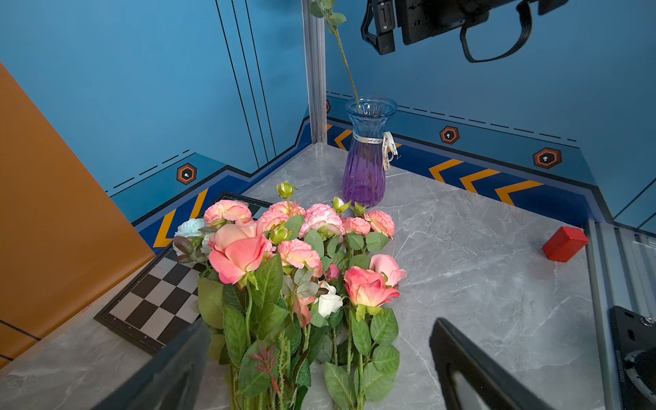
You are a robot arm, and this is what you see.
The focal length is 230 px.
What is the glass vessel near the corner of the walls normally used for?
It is normally used for holding cut flowers or stems.

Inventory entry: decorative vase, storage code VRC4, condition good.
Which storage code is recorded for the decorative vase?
The recorded storage code is VRC4.

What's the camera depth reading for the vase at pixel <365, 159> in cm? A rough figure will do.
49cm

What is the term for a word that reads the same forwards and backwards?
A palindrome.

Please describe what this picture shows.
The picture shows a bunch of mostly pink flowers with green leaves in front of a grey marbled surface, on which there are a blue and purple glass vase, a checkered board and a small red block, with blue walls behind.

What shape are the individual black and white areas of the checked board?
They are square.

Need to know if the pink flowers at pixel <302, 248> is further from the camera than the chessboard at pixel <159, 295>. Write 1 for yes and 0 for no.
0

